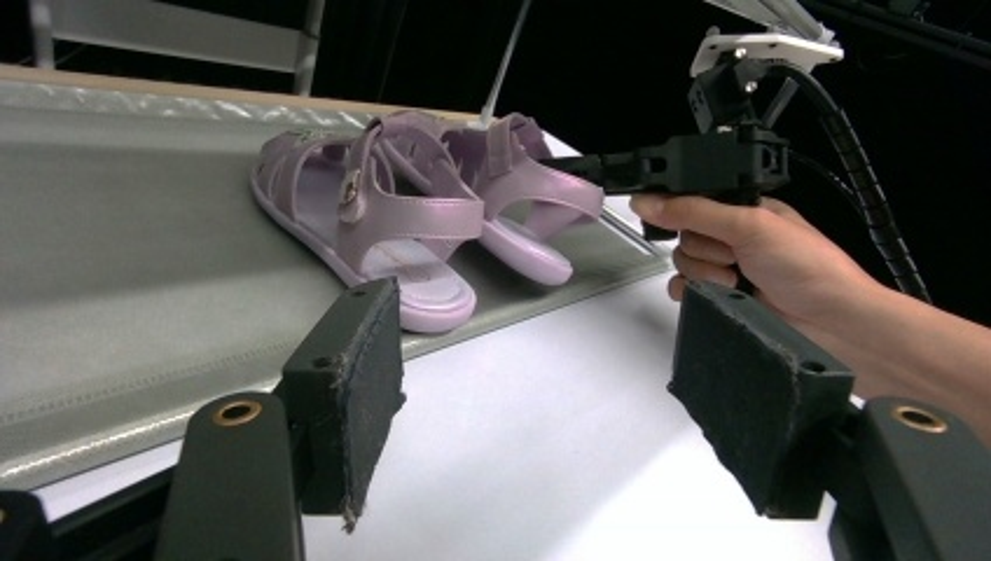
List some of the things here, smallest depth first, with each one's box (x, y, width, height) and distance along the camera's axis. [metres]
1. pink sandal: [383, 110, 220, 175]; 0.271 m
2. pink sandal: [252, 119, 232, 213]; 0.292 m
3. gray metal chair: [30, 0, 295, 96]; 1.369 m

